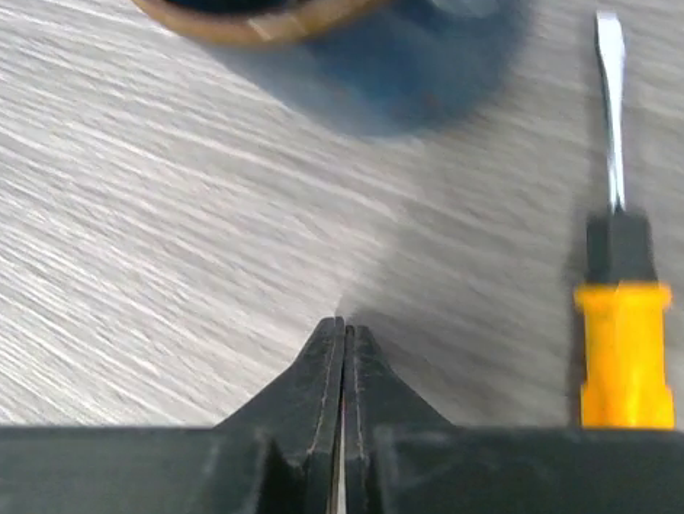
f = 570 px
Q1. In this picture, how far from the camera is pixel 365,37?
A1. I'd say 79 millimeters.

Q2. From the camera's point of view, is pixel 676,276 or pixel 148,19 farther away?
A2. Pixel 148,19 is deeper.

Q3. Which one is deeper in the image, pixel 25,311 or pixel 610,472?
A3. Pixel 25,311 is the more distant one.

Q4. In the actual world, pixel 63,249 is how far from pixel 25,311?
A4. 27 millimeters or so.

